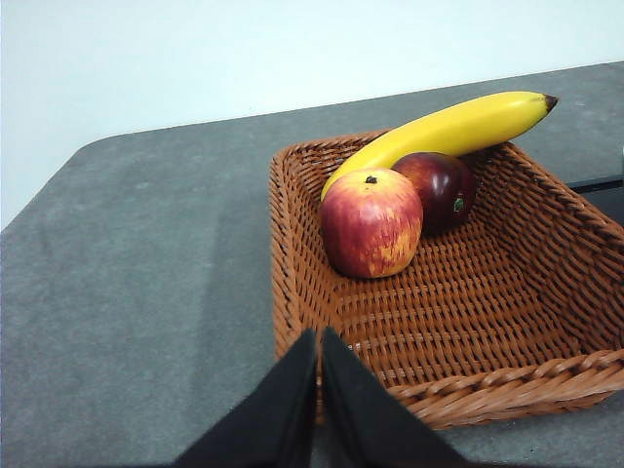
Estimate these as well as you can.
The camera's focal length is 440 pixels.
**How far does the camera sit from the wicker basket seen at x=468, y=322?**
27.2 cm.

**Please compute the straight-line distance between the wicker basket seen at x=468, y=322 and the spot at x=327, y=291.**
9.0 cm.

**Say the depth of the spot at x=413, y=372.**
24.6 cm.

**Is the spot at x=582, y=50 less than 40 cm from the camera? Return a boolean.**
False

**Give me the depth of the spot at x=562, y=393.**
17.2 cm.

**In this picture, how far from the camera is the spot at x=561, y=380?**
17.6 cm.

